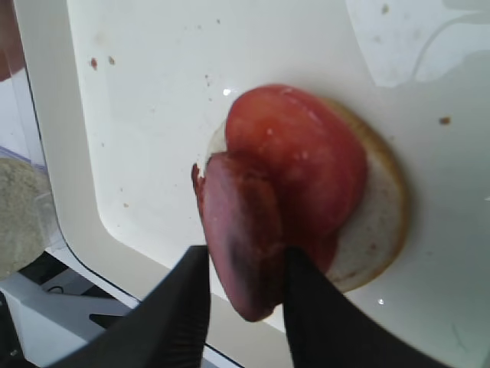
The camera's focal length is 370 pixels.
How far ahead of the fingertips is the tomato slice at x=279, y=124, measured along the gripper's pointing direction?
2.4cm along the approach axis.

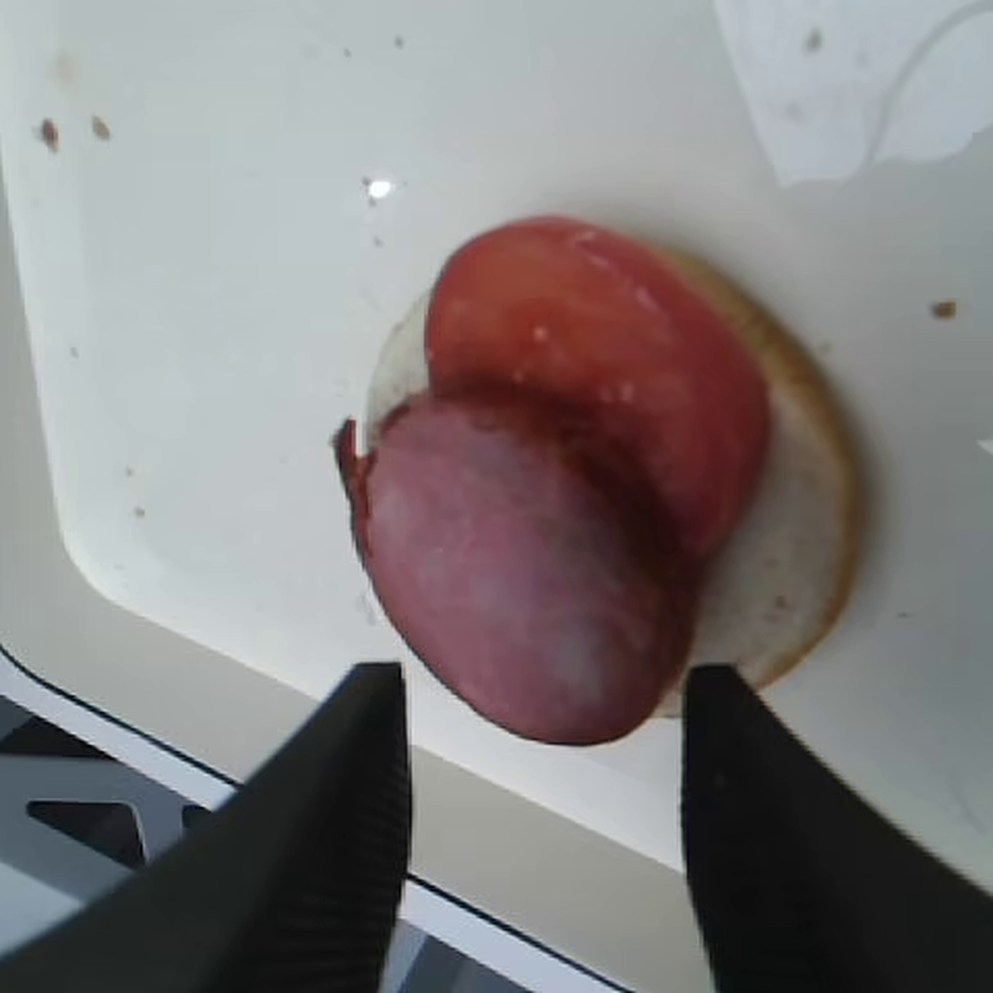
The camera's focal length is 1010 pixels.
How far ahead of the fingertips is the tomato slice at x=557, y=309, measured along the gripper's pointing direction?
3.8cm along the approach axis.

